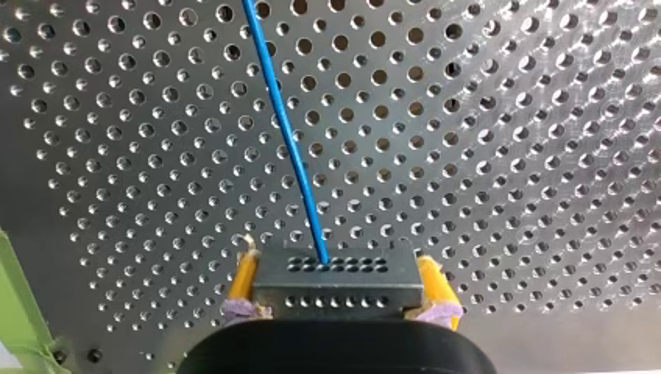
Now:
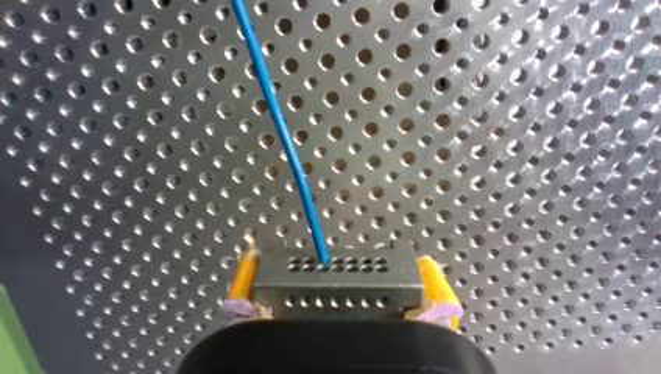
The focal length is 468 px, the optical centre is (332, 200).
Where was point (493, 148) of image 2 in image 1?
[499, 134]
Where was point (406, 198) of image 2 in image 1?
[413, 181]
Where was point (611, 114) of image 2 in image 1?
[615, 104]
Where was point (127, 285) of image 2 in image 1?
[139, 259]
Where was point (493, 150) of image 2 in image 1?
[499, 136]
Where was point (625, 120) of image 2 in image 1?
[628, 110]
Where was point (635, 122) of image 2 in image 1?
[637, 112]
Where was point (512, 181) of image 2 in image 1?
[516, 167]
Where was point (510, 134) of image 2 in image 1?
[516, 121]
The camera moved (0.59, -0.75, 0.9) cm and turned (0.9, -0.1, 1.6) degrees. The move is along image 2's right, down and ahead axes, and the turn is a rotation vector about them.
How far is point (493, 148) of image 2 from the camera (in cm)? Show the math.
Same point in image 1: (499, 134)
Lens distortion: small
Corrected for the turn = (499, 134) rotated by (-0.9, 0.1, -1.6) degrees = (498, 137)
Disparity in y = 137 - 148 = -11 px
Pixels from centre = 137 - 200 = -63 px
Depth = (focal length × move down - pixels from centre × move ahead) / disparity = (468 × (-0.75) - (-63) × 0.9) / (-11) = (-351 - (-56.7)) / (-11) = -294.3 / (-11) = 26.8 cm
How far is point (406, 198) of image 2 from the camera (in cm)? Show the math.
Same point in image 1: (413, 181)
Lens distortion: small
Corrected for the turn = (413, 181) rotated by (-0.9, 0.1, -1.6) degrees = (413, 186)
Disparity in y = 186 - 198 = -12 px
Pixels from centre = 186 - 200 = -14 px
Depth = (focal length × move down - pixels from centre × move ahead) / disparity = (468 × (-0.75) - (-14) × 0.9) / (-12) = (-351 - (-12.6)) / (-12) = -338.4 / (-12) = 28.2 cm
